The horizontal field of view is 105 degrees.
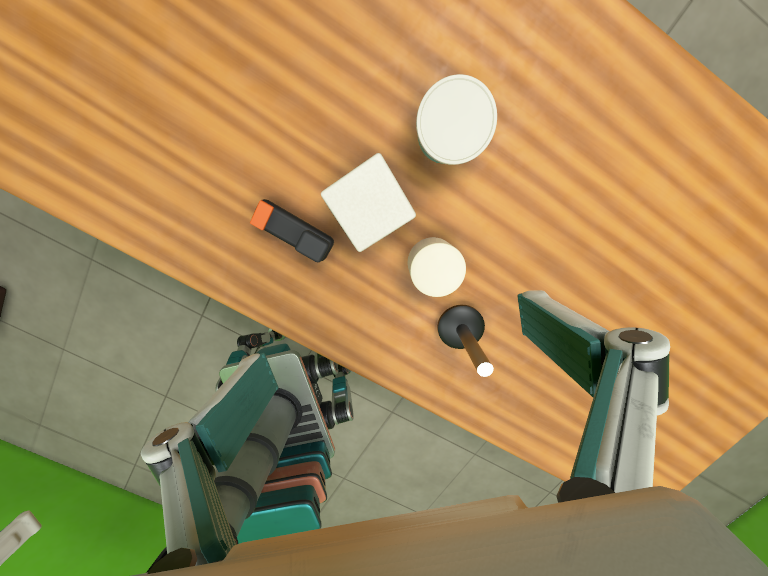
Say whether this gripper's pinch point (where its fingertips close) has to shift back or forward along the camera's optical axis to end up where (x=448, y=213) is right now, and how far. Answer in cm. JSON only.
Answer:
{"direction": "forward", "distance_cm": 41.7}

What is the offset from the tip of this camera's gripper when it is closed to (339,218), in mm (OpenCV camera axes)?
(-80, -149, 334)

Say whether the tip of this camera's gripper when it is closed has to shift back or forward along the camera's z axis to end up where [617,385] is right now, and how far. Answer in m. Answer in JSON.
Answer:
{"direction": "back", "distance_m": 0.086}

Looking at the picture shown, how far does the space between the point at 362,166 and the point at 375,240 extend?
121 mm

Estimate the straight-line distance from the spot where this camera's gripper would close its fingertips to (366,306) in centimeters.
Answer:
47.7

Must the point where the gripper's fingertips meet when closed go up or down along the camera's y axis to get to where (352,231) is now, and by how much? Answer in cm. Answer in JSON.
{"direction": "up", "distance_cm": 12.8}

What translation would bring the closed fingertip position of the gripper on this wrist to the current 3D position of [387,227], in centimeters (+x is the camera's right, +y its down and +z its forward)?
(0.2, -13.4, 33.7)

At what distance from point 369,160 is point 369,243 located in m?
0.133

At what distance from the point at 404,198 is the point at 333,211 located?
12.1 cm

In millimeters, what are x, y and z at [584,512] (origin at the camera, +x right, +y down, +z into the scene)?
(28, 31, 41)

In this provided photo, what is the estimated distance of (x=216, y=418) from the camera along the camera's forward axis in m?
0.123

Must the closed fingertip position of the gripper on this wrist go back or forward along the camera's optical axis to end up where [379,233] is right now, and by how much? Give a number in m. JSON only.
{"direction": "forward", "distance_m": 0.340}

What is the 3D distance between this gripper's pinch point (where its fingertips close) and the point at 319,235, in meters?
0.444

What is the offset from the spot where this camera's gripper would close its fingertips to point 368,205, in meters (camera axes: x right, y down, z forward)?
(-0.030, -0.169, 0.327)

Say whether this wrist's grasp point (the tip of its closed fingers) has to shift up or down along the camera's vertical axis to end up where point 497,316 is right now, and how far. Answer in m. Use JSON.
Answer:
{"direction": "down", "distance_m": 0.031}

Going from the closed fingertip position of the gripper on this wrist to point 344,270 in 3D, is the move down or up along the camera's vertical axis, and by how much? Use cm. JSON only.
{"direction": "up", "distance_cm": 6.8}

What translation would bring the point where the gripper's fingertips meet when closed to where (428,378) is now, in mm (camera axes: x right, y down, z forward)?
(100, 180, 524)

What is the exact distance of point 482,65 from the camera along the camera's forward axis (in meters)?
0.514

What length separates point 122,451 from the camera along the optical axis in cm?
187.2

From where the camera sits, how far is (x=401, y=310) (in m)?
0.646
